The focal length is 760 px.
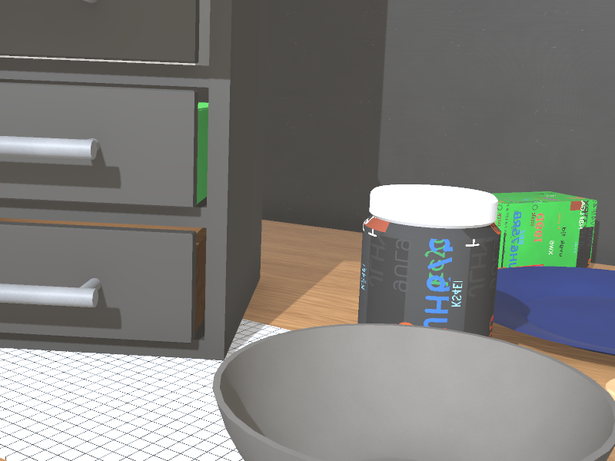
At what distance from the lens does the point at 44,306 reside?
48.0cm

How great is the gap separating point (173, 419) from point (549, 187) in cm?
57.8

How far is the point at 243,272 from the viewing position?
1.884 feet

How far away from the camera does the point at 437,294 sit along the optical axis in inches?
16.37

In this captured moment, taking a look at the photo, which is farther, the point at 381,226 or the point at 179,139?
the point at 179,139

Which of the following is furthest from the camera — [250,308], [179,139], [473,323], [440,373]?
[250,308]

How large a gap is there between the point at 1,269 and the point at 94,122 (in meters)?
0.111

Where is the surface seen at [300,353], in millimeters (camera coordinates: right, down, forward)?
(-4, 62, 382)

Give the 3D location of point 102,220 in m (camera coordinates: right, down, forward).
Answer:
(-0.129, -0.006, 0.481)

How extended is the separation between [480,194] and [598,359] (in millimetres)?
173

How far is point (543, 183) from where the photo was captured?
850 millimetres

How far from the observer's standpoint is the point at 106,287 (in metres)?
0.476

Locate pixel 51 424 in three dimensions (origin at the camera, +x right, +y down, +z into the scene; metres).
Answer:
(-0.132, 0.100, 0.393)

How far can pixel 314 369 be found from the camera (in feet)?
1.258

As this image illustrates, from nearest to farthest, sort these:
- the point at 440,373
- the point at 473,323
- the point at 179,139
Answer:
the point at 440,373 → the point at 473,323 → the point at 179,139

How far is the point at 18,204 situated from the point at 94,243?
5.8 centimetres

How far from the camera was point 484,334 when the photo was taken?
0.435 metres

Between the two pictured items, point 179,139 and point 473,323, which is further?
point 179,139

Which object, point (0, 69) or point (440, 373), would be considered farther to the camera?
point (0, 69)

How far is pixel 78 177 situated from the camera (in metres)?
0.464

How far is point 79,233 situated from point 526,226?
43.3 centimetres

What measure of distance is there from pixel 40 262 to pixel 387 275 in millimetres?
216

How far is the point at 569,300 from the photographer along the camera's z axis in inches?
26.14
